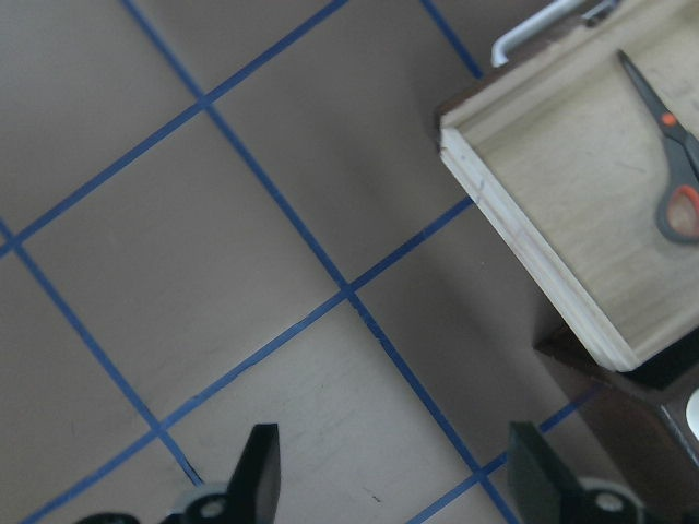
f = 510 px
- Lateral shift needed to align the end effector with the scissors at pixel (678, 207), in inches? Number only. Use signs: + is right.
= 10.5
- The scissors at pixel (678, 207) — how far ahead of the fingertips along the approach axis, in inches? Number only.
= 10.9
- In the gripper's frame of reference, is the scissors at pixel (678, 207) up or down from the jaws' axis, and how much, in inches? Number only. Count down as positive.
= -3.0
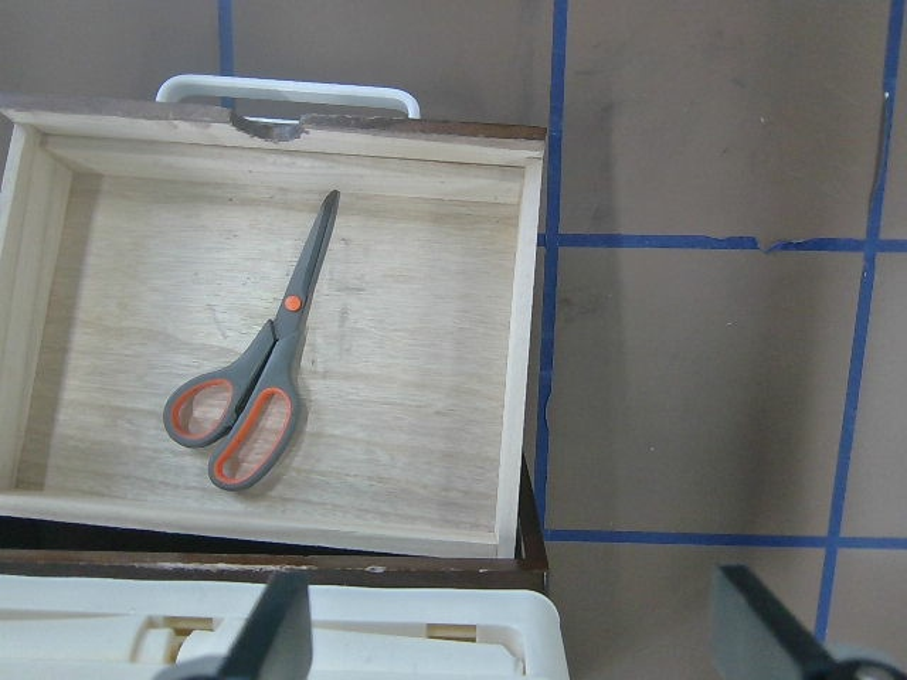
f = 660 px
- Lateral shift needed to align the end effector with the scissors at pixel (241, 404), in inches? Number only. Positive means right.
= -5.8
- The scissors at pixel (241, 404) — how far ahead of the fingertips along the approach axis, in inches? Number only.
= 9.8
